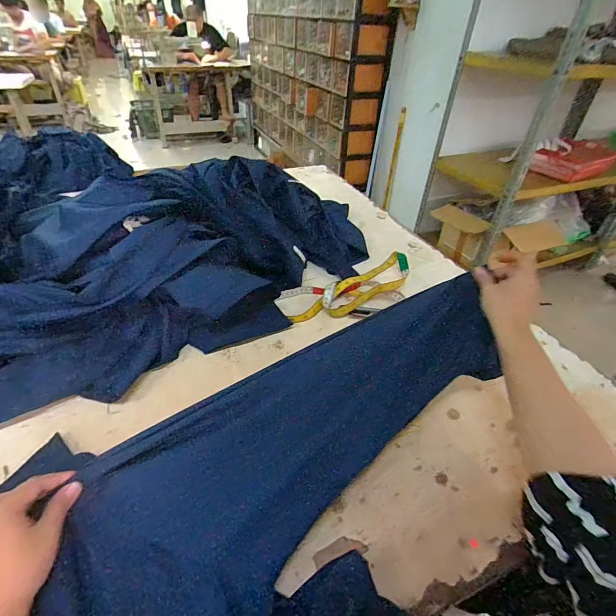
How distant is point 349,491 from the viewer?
42.6cm

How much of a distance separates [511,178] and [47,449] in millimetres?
1807

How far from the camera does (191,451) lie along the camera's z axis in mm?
403

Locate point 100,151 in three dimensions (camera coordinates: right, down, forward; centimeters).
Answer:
(-70.7, -53.2, 124.1)

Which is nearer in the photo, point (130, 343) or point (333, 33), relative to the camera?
point (130, 343)

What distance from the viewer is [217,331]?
60.5 cm

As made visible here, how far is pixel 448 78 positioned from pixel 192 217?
1.569 m

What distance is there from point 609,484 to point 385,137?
7.210 ft

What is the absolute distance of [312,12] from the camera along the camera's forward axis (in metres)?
2.206

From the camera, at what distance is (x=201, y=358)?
579mm

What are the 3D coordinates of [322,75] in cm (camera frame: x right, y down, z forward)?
(8.7, -141.9, 222.6)

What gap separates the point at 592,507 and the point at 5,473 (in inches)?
24.34

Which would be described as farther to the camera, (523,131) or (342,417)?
(523,131)

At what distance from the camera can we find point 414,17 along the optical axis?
174.4 cm

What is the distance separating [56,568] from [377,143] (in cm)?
238.6

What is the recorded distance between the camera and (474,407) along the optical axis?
51.5 cm

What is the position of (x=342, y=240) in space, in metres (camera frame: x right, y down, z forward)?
(0.078, -0.153, 0.820)

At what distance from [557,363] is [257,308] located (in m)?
0.506

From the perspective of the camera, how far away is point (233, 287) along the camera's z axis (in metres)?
0.621

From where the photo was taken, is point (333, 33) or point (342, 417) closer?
point (342, 417)

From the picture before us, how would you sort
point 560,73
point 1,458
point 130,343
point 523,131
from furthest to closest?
point 523,131 → point 560,73 → point 130,343 → point 1,458

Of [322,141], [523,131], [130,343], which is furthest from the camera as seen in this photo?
[322,141]

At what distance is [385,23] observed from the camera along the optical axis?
1839 millimetres
